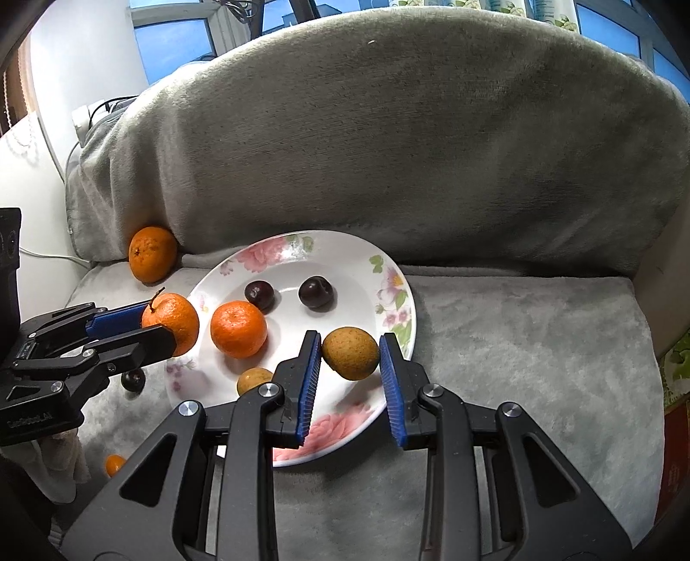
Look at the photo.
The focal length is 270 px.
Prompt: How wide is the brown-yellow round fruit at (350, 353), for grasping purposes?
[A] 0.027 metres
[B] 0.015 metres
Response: [A] 0.027 metres

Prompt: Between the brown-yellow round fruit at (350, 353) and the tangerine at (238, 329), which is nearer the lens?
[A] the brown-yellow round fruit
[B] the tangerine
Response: [A] the brown-yellow round fruit

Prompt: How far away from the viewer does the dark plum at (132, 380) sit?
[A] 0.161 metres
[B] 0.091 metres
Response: [A] 0.161 metres

